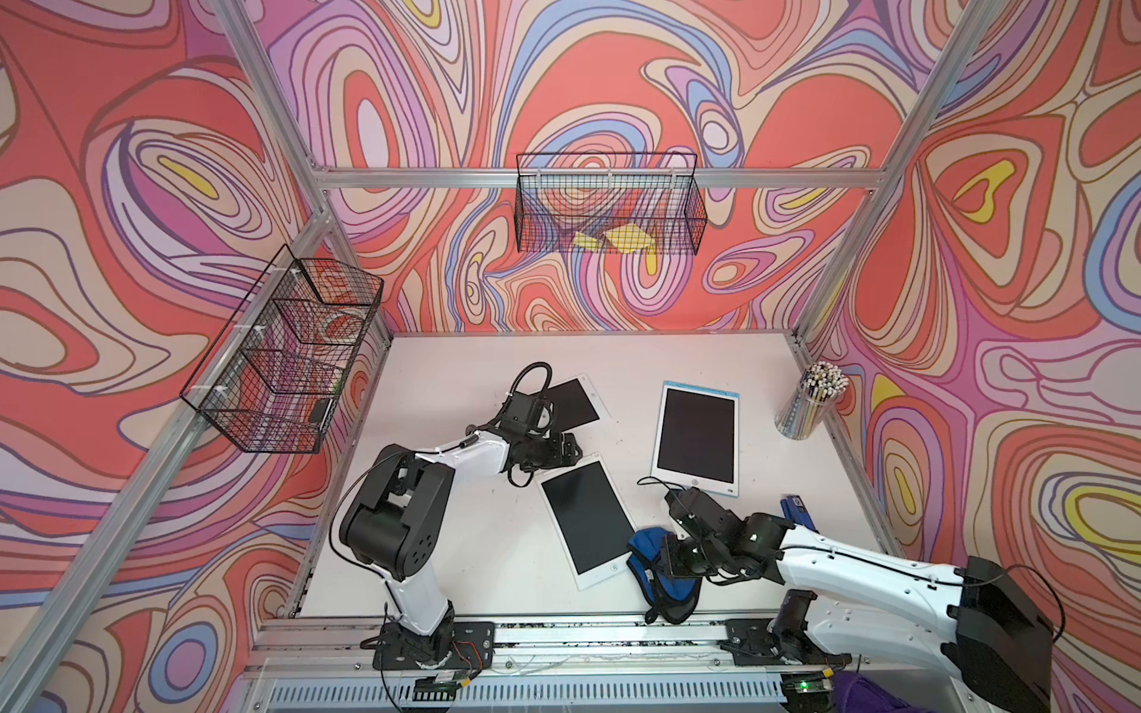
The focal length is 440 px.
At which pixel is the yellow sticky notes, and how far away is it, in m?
(626, 237), 0.927 m
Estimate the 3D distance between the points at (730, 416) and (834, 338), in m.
0.36
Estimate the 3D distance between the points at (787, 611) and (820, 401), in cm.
42.2
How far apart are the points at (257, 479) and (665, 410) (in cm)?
84.4
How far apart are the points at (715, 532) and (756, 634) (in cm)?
28.2
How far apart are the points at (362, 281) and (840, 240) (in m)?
1.09
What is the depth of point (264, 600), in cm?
78.1
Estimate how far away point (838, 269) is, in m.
1.08
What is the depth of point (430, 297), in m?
1.17
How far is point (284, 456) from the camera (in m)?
0.84
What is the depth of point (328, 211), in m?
0.94
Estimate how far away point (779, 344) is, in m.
1.23
